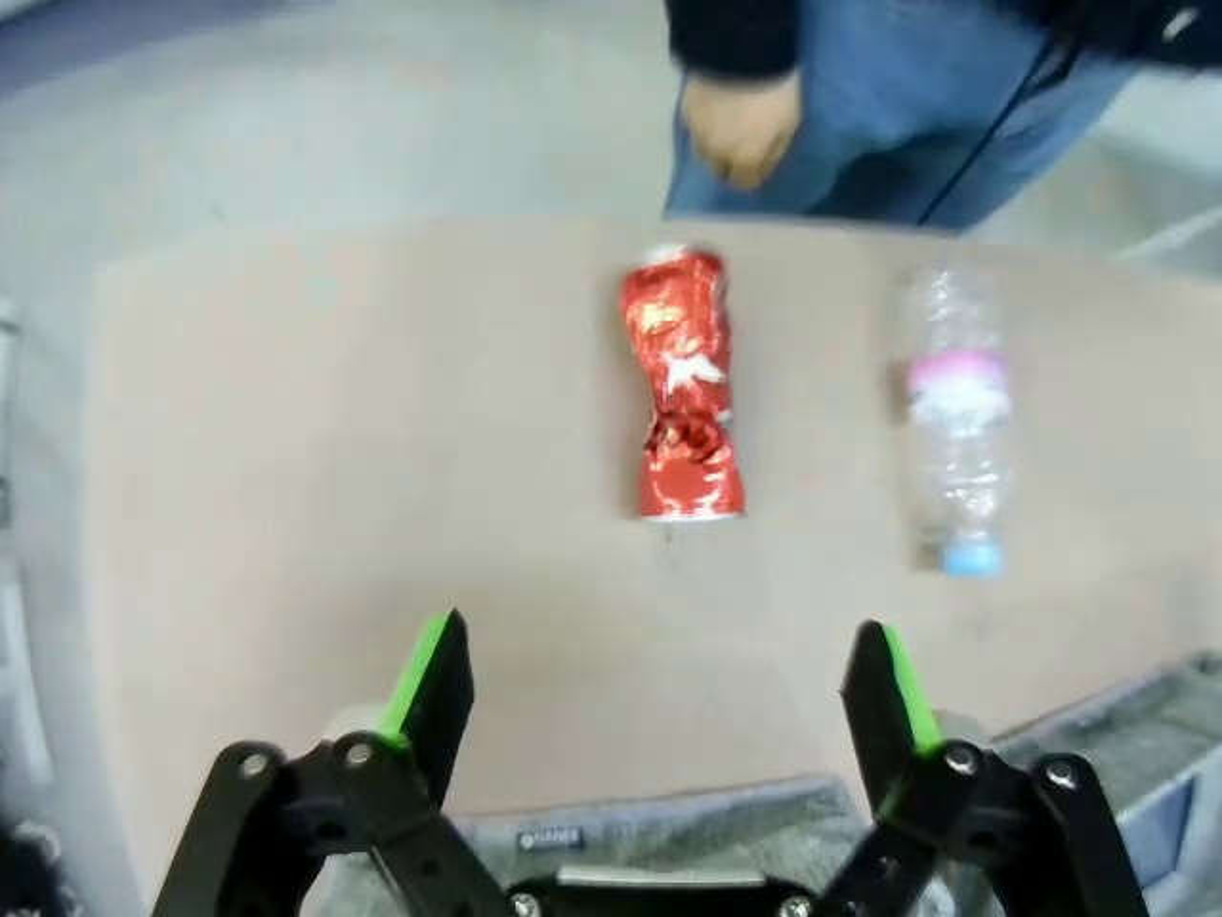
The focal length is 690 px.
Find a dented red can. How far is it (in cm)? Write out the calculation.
Pixel: (682, 388)
Opposite edges: (667, 248), (694, 518)
Size in the image = sqrt((694 - 667)**2 + (518 - 248)**2) = 271 px
Physical size ~ 12.6 cm
Depth = focal length * physical size / size in the image = 690 * 12.6 / 271 = 32.1 cm
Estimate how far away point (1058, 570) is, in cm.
36.7
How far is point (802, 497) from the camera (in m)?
0.351
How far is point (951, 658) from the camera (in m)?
0.352
